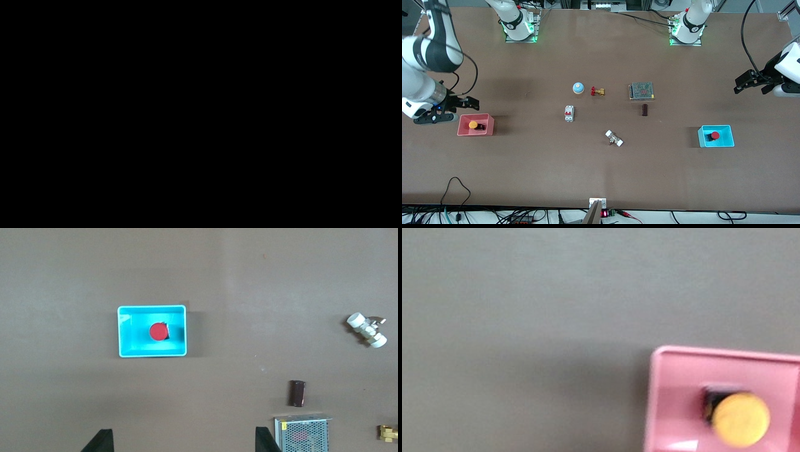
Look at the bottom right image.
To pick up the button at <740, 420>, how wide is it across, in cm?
4.1 cm
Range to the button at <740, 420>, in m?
0.342 m
